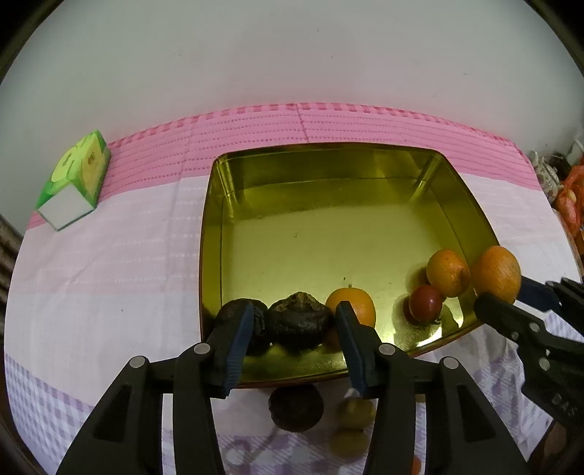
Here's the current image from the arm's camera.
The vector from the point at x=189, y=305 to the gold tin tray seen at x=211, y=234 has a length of 6.0cm.
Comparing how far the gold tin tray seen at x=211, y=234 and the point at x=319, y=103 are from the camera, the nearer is the gold tin tray seen at x=211, y=234.
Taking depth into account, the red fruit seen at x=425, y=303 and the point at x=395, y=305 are 2.8cm apart.
